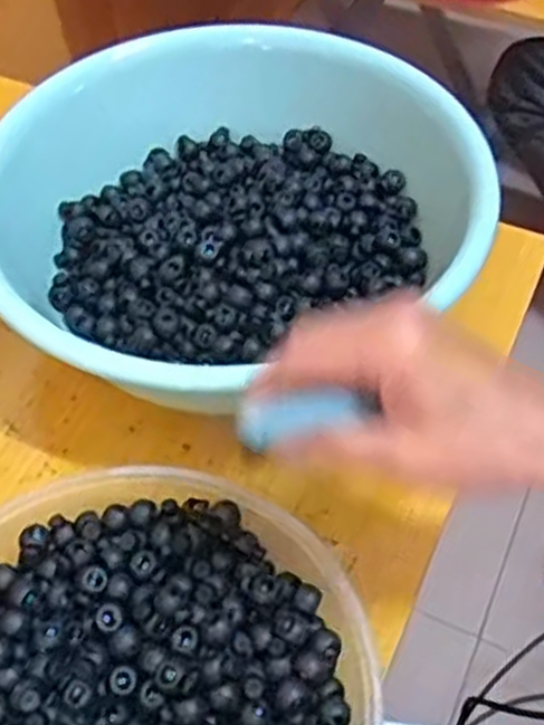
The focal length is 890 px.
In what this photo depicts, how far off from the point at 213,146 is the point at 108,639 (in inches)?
13.91

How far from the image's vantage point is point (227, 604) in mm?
435

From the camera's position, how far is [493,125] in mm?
1072

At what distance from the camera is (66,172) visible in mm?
588

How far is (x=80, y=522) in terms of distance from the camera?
46.4cm

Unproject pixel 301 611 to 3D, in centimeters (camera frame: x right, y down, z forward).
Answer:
(1.4, 11.7, 42.5)

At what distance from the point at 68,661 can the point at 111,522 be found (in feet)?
0.23

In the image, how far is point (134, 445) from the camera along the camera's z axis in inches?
20.65

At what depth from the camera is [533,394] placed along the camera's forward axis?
34.1cm

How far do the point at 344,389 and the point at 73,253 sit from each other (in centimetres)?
30.2

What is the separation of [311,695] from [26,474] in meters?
0.21

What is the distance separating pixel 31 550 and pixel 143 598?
6.5 centimetres

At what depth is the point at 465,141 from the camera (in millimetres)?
549

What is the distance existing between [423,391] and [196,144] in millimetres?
372

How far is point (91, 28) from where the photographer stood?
109.3 centimetres

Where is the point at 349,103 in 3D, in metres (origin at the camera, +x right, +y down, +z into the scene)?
(0.053, -0.178, 0.601)

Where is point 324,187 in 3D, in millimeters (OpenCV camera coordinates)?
(35, -118, 594)

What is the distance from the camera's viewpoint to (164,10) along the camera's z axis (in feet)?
3.75
